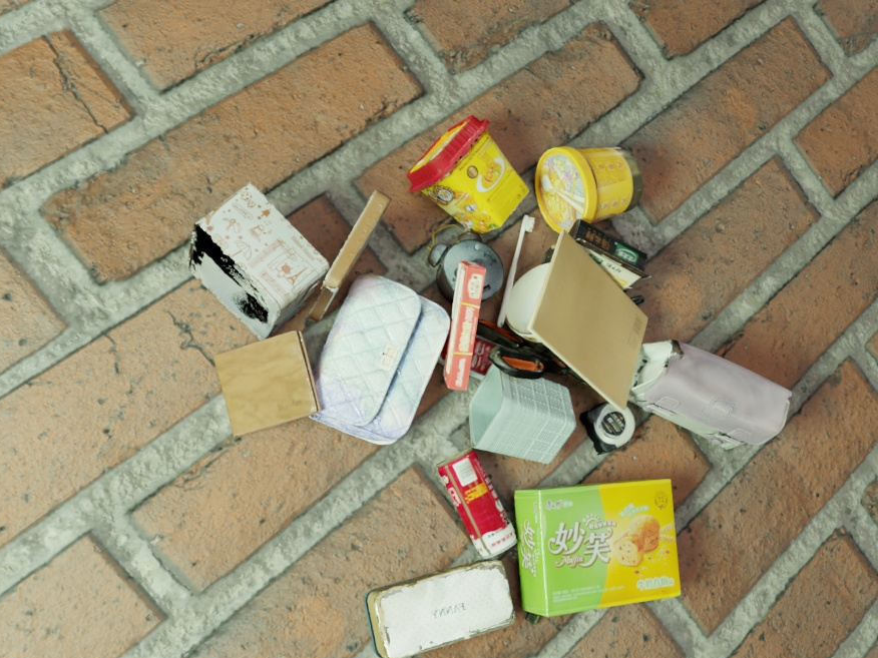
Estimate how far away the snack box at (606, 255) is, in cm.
125.0
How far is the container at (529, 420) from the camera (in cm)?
117.6
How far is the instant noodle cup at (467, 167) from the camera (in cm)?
121.4
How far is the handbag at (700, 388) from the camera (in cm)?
127.2
